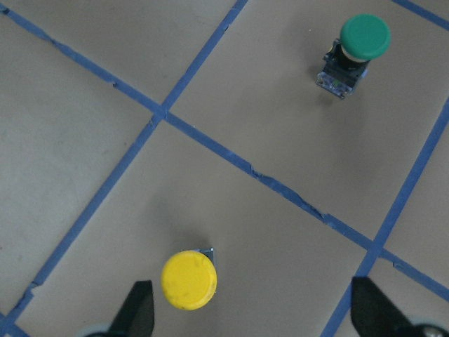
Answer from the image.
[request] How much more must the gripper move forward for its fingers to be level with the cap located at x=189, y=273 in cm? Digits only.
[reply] 5.7
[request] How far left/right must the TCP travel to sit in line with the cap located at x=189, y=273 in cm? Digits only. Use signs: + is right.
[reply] -3.6
